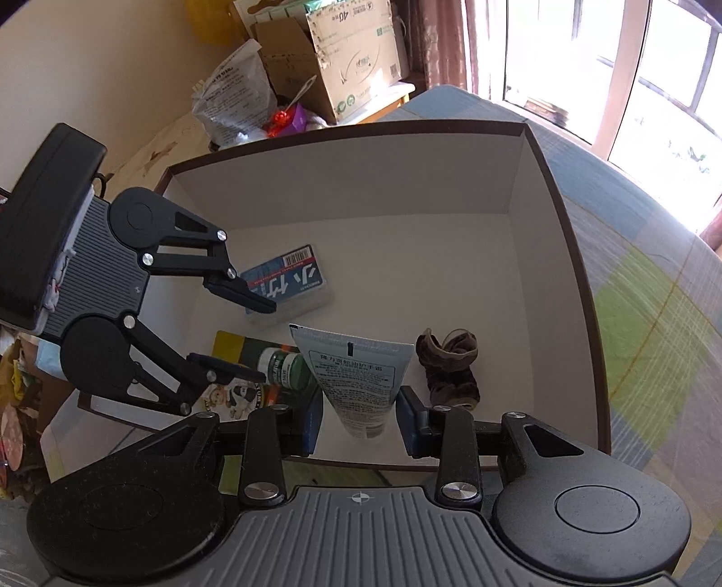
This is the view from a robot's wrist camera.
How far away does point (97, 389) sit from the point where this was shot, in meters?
Maybe 0.133 meters.

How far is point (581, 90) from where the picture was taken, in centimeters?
Somewhere near 108.0 centimeters.

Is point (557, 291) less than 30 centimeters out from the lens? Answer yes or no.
Yes.

